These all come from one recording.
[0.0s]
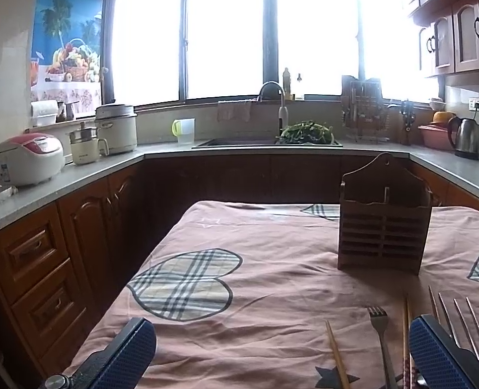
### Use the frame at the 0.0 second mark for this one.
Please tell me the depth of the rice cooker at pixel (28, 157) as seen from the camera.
~1030 mm

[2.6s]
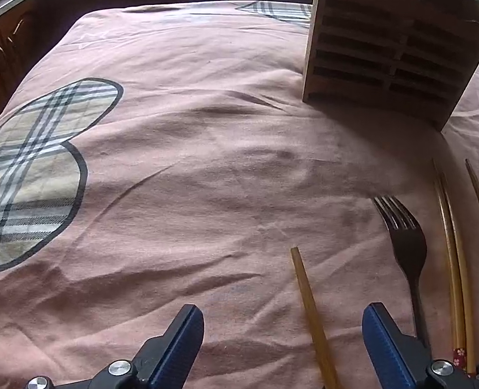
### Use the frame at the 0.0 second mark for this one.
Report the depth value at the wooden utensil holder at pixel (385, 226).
~430 mm

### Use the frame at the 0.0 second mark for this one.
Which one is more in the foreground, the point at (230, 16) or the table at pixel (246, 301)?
The table at pixel (246, 301)

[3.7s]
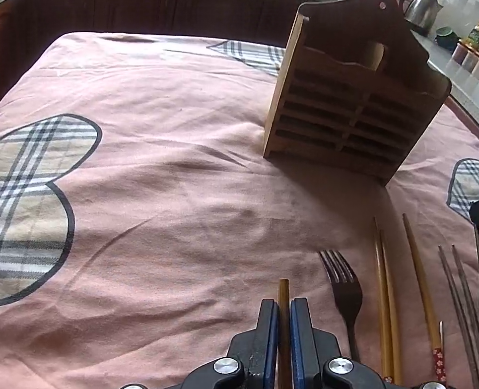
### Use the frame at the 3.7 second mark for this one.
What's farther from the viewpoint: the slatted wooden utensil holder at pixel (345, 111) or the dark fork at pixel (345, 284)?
The slatted wooden utensil holder

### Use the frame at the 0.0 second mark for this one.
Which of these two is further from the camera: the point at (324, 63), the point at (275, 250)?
The point at (324, 63)

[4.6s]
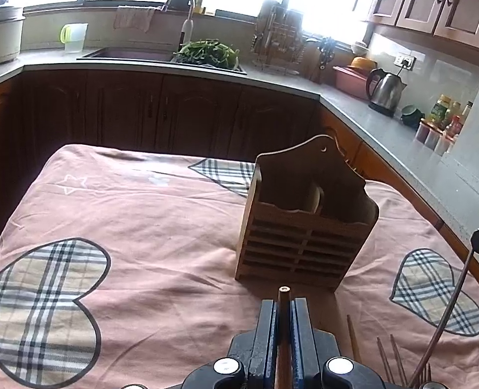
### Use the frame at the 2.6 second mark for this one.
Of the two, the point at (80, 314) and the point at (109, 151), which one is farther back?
The point at (109, 151)

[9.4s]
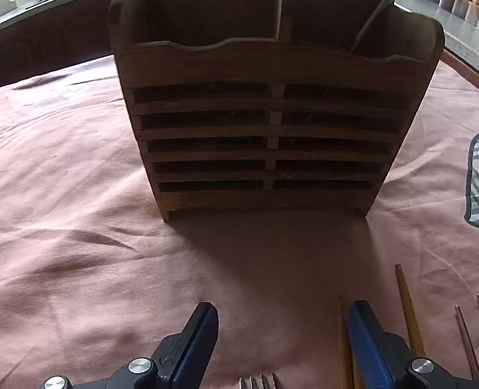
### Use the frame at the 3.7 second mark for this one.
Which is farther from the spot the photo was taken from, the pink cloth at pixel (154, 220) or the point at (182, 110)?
The point at (182, 110)

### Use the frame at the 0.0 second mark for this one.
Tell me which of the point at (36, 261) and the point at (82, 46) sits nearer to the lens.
The point at (36, 261)

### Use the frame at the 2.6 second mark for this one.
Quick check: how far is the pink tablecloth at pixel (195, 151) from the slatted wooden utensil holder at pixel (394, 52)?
~172 mm

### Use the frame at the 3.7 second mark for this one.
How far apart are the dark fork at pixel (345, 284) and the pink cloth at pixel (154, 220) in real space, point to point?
~146 mm

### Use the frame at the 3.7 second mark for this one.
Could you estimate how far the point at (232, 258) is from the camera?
~210 mm

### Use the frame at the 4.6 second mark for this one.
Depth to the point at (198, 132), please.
~1409 mm

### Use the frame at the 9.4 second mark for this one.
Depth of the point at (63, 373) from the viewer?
~125 mm

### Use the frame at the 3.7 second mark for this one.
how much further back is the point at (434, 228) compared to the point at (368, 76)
~49 mm

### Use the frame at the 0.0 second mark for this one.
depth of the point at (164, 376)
~270 mm

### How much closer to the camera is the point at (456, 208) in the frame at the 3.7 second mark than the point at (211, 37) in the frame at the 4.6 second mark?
1325 mm

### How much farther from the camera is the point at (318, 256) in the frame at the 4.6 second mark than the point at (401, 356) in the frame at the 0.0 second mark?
92 mm

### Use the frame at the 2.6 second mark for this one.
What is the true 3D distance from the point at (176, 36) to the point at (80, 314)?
~333 mm

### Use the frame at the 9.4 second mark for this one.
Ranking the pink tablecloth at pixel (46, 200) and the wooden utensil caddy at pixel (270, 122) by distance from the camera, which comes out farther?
The pink tablecloth

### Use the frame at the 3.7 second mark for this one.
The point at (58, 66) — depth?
~364 mm

